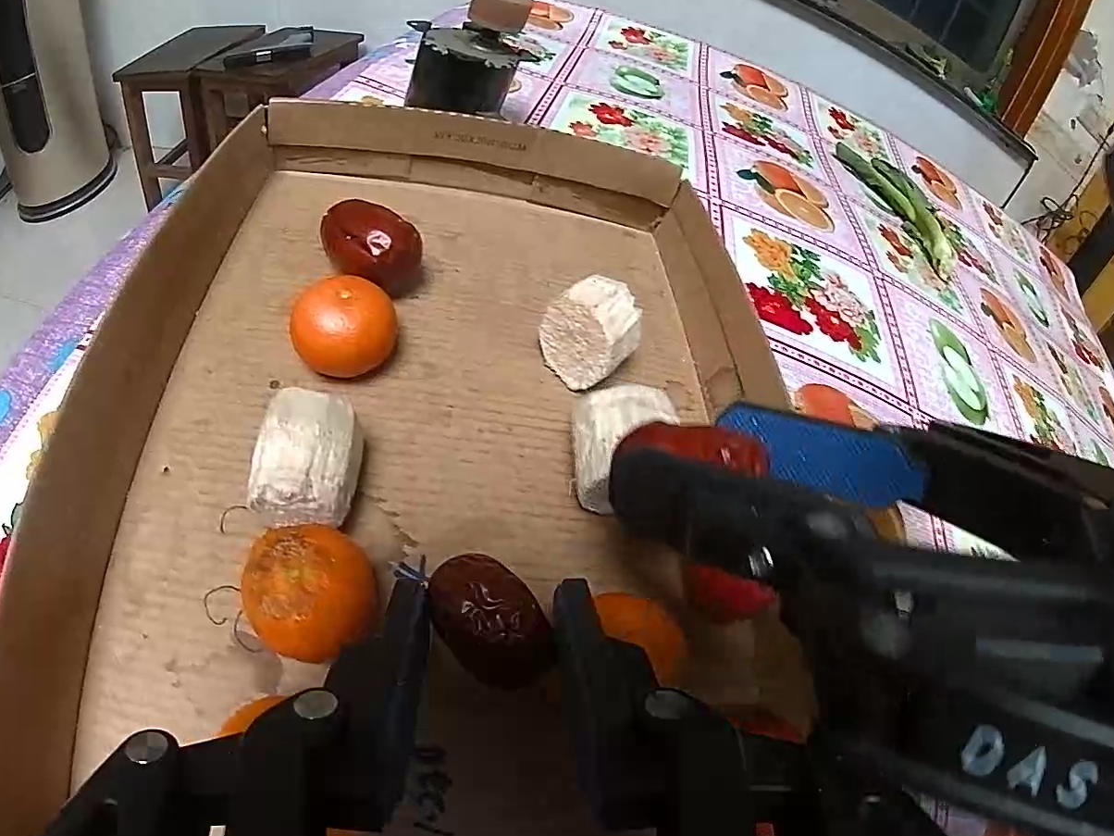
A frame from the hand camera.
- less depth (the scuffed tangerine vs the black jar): scuffed tangerine
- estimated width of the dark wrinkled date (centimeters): 2
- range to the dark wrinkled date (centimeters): 11
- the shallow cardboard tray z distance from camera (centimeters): 11
